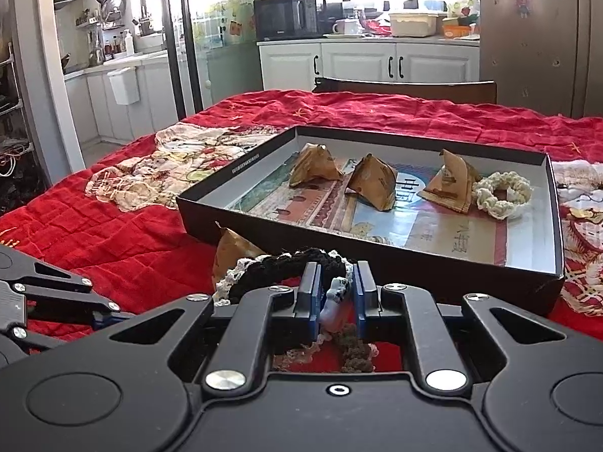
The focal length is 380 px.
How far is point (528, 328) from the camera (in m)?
0.072
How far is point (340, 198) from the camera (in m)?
0.380
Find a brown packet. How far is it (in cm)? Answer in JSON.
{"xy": [371, 179], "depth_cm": 35.4}
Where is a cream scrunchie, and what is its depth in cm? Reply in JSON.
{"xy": [484, 188], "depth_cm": 34.3}
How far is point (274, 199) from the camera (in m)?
0.385
